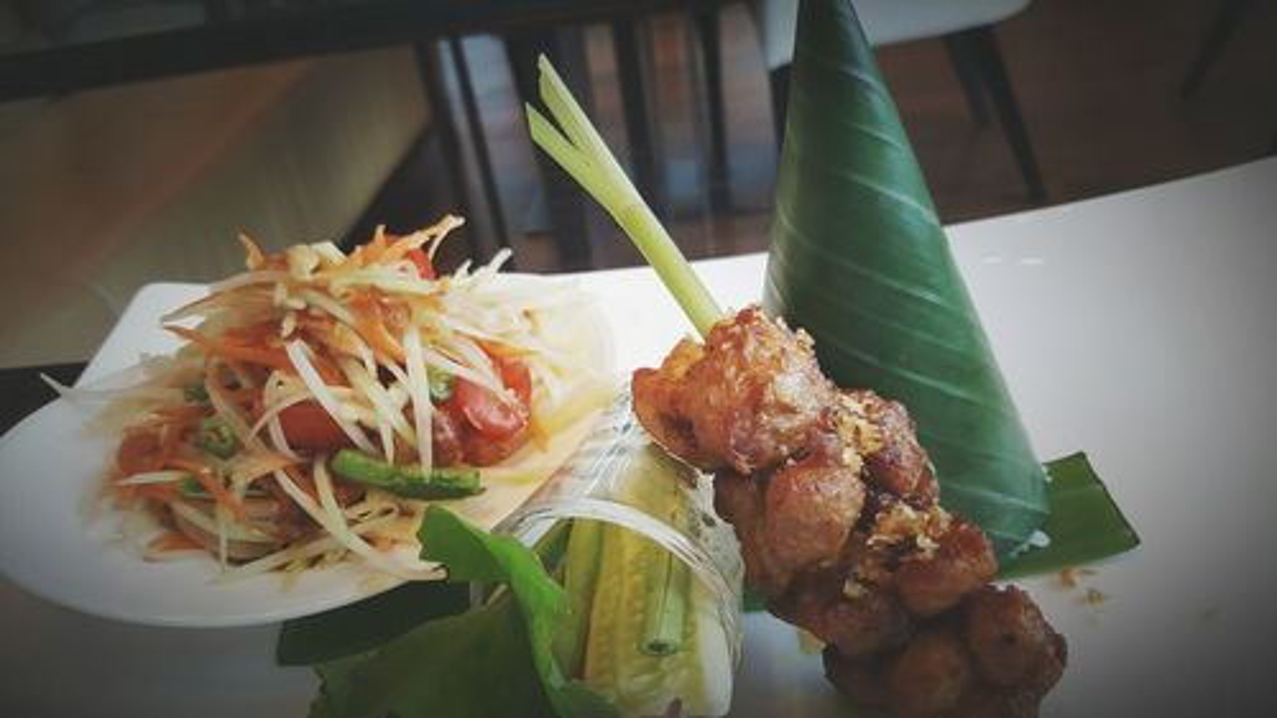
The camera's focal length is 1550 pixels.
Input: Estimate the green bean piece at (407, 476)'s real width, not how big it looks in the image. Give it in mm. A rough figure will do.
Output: 8 mm.
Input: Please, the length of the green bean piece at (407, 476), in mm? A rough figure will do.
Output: 45 mm.
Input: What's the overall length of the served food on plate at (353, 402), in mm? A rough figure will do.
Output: 156 mm.
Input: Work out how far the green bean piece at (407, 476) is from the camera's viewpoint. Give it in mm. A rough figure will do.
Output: 462 mm.
